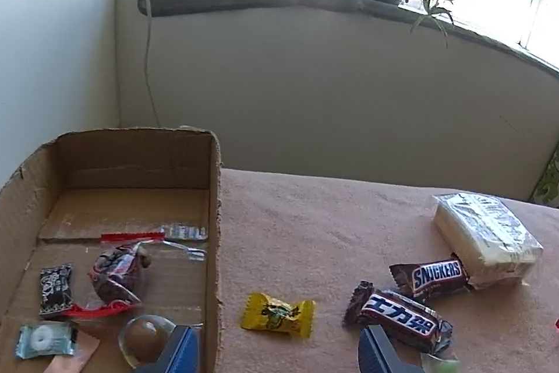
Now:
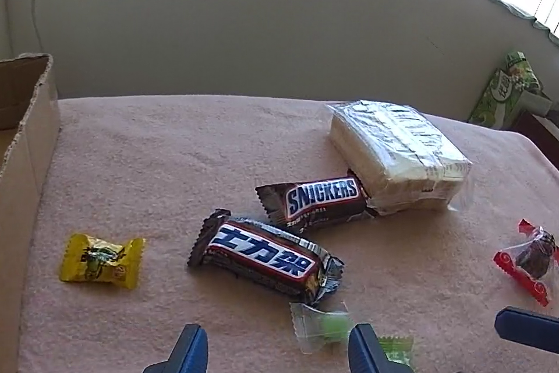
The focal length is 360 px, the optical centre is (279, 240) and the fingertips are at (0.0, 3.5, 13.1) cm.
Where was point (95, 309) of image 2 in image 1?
[275, 352]
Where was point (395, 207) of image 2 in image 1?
[486, 283]
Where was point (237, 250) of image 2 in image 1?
[384, 314]
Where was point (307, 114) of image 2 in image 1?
[414, 201]
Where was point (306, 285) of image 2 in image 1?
[430, 341]
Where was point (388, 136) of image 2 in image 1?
[482, 226]
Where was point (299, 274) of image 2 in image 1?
[426, 332]
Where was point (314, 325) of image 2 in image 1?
[434, 369]
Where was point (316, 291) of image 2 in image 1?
[435, 345]
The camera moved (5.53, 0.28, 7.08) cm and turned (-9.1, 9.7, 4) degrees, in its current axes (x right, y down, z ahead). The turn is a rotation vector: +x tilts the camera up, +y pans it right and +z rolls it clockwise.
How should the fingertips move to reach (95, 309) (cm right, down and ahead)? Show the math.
Same point in image 1: (275, 352)
Lens distortion: too large to triangulate
Depth by eye ≈ 16.2 cm
Right of the camera ≈ -9.2 cm
Down from the camera ≈ 3.4 cm
From the fingertips = (right, down, depth) - fingertips = (-9.2, 3.4, 16.2) - (0.0, 3.5, 13.1) = (-9.2, -0.1, 3.1) cm
Would the fingertips close on that exact spot? no
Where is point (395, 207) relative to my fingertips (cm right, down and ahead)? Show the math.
Same point in image 1: (486, 283)
Lens distortion: too large to triangulate
Depth by eye ≈ 23.8 cm
Right of the camera ≈ 8.0 cm
Down from the camera ≈ -2.3 cm
From the fingertips = (right, down, depth) - fingertips = (8.0, -2.3, 23.8) - (0.0, 3.5, 13.1) = (8.0, -5.8, 10.7) cm
Would the fingertips close on that exact spot? no
